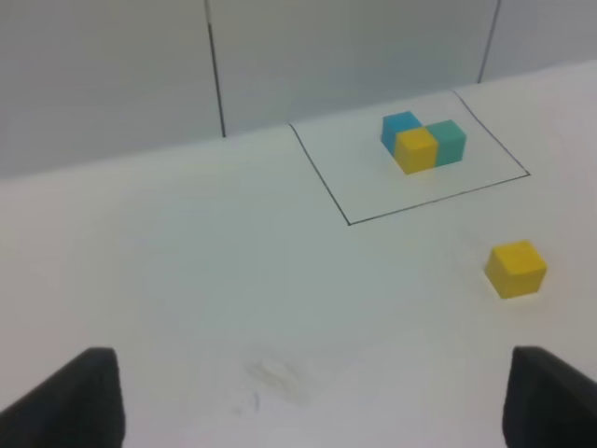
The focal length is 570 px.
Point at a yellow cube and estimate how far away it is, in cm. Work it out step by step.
Location: (516, 270)
Edge pixels: (509, 242), (522, 295)
Apparent size = sqrt((522 - 509)^2 + (295 - 242)^2) = 55 px
Physical size ≈ 5.0 cm
Distance = focal length * physical size / apparent size = 570 * 5.0 / 55 = 51.8 cm
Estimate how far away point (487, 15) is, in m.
0.762
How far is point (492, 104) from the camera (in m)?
0.762
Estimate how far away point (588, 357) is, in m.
0.486
